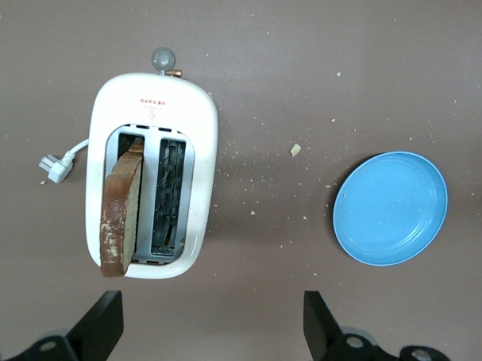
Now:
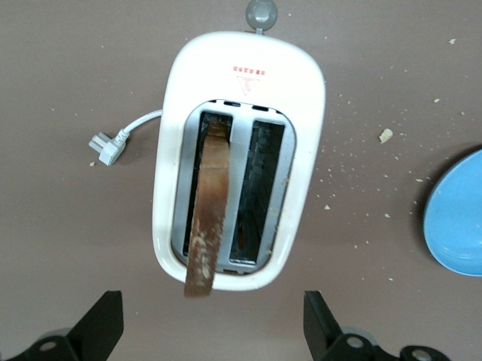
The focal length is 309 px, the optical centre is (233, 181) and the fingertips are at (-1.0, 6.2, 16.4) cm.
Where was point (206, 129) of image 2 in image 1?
[126, 147]
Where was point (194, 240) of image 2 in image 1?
[102, 227]
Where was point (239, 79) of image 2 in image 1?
[145, 108]
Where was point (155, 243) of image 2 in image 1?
[88, 243]
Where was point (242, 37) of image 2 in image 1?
[147, 77]
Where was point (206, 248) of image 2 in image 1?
[112, 232]
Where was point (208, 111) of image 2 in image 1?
[125, 133]
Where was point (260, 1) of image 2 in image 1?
[160, 50]
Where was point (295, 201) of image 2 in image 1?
[199, 201]
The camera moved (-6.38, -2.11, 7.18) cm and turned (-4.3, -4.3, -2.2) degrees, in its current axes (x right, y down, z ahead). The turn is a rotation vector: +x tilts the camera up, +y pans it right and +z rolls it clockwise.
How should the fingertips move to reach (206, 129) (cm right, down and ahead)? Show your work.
In image 1: (126, 147)
Lens distortion: small
Without the rotation = (126, 147) rotated by (4.3, 4.3, 2.2) degrees = (152, 121)
Parallax in x = 152 - 206 = -54 px
Pixels from centre = 152 - 233 = -81 px
Depth = (focal length * move right - pixels from centre * move ahead) / parallax = (309 * (-6.38) - (-81) * 7.18) / (-54) = (-1971.42 - (-581.58)) / (-54) = -1389.84 / (-54) = 25.7 cm
Right of the camera = (x - centre x) * depth / focal length = (206 - 233) * 25.7 / 309 = -2.2 cm
Down from the camera = (y - centre y) * depth / focal length = (129 - 181) * 25.7 / 309 = -4.3 cm
From the fingertips = (right, down, depth) - fingertips = (-2.2, -4.3, 25.7) - (-1.0, 6.2, 16.4) = (-1.2, -10.5, 9.3) cm
Is that point where the fingertips would close? no
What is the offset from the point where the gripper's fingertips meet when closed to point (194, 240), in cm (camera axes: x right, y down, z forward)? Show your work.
In image 1: (102, 227)
Lens distortion: small
Without the rotation = (102, 227) rotated by (4.3, 4.3, 2.2) degrees = (128, 198)
Parallax in x = 128 - 194 = -66 px
Pixels from centre = 128 - 233 = -105 px
Depth = (focal length * move right - pixels from centre * move ahead) / parallax = (309 * (-6.38) - (-105) * 7.18) / (-66) = (-1971.42 - (-753.9)) / (-66) = -1217.52 / (-66) = 18.4 cm
Right of the camera = (x - centre x) * depth / focal length = (194 - 233) * 18.4 / 309 = -2.3 cm
Down from the camera = (y - centre y) * depth / focal length = (240 - 181) * 18.4 / 309 = 3.5 cm
From the fingertips = (right, down, depth) - fingertips = (-2.3, 3.5, 18.4) - (-1.0, 6.2, 16.4) = (-1.3, -2.7, 2.0) cm
Is that point where the fingertips would close? no
